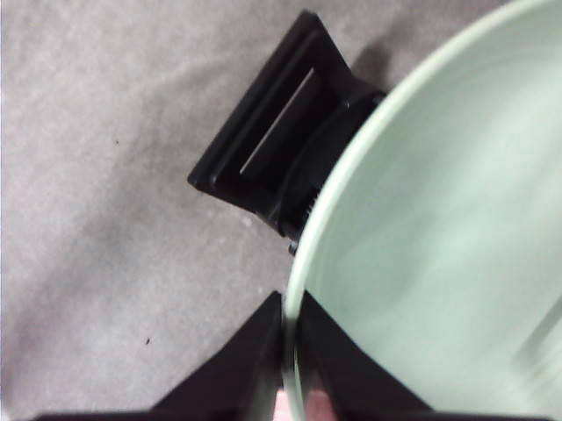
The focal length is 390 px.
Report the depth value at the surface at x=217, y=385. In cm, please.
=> 7.3 centimeters
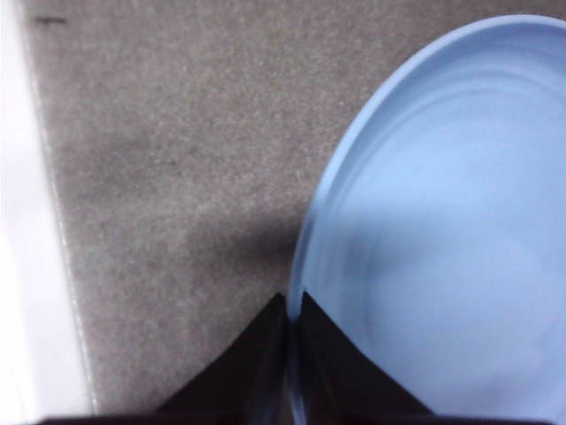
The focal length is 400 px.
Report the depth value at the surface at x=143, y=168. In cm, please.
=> 13.4 centimeters
